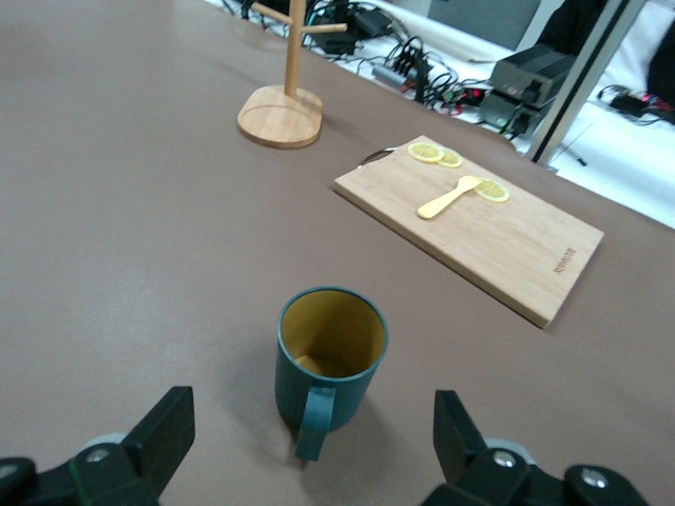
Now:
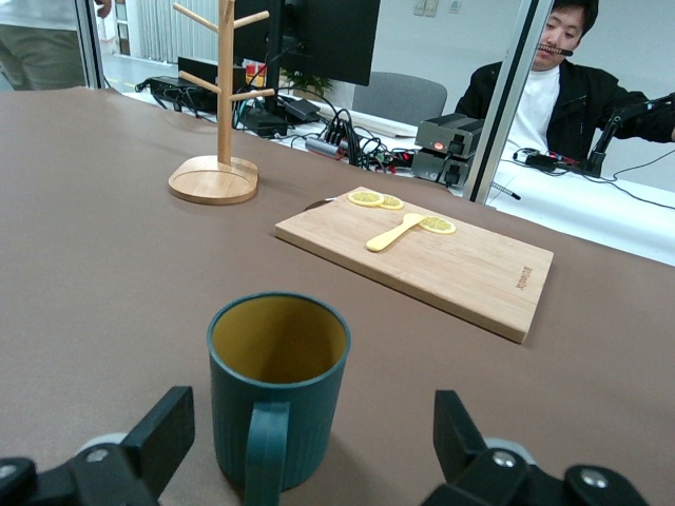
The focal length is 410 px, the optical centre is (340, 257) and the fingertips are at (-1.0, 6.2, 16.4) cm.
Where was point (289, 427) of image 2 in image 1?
[334, 405]
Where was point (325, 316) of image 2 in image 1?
[369, 312]
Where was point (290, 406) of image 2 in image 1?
[336, 391]
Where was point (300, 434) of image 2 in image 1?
[340, 406]
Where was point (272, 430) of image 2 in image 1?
[321, 410]
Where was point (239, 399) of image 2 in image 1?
[298, 377]
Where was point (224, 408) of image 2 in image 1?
[285, 379]
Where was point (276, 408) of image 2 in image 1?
[326, 392]
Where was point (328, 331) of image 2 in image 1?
[371, 326]
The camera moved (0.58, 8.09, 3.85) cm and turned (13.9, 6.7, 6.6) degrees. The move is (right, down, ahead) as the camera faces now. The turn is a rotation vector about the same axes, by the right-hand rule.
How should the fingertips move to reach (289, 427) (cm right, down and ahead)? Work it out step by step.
In image 1: (334, 405)
Lens distortion: small
Without the rotation = (334, 405) rotated by (-13.9, -6.7, -6.6) degrees = (307, 535)
Disparity in y = 535 − 427 = 108 px
Pixels from centre = 535 − 257 = 278 px
Depth = (focal length × move down − pixels from centre × move ahead) ÷ disparity = (410 × 8.09 − 278 × 3.85) ÷ 108 = (3316.9 − 1070.3) ÷ 108 = 2246.6 ÷ 108 = 20.8 cm
Right of the camera = (x − centre x) × depth ÷ focal length = (289 − 340) × 20.8 ÷ 410 = -2.6 cm
Down from the camera = (y − centre y) × depth ÷ focal length = (427 − 257) × 20.8 ÷ 410 = 8.6 cm
Offset = (right, down, depth) − fingertips = (-2.6, 8.6, 20.8) − (-1.0, 6.2, 16.4) = (-1.6, 2.4, 4.4) cm
Between the fingers? no
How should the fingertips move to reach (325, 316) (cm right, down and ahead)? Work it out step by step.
In image 1: (369, 312)
Lens distortion: small
Without the rotation = (369, 312) rotated by (-13.9, -6.7, -6.6) degrees = (334, 417)
Disparity in y = 417 − 316 = 101 px
Pixels from centre = 417 − 257 = 160 px
Depth = (focal length × move down − pixels from centre × move ahead) ÷ disparity = (410 × 8.09 − 160 × 3.85) ÷ 101 = (3316.9 − 616) ÷ 101 = 2700.9 ÷ 101 = 26.7 cm
Right of the camera = (x − centre x) × depth ÷ focal length = (325 − 340) × 26.7 ÷ 410 = -1.0 cm
Down from the camera = (y − centre y) × depth ÷ focal length = (316 − 257) × 26.7 ÷ 410 = 3.8 cm
Offset = (right, down, depth) − fingertips = (-1.0, 3.8, 26.7) − (-1.0, 6.2, 16.4) = (0.0, -2.4, 10.3) cm
Between the fingers? no
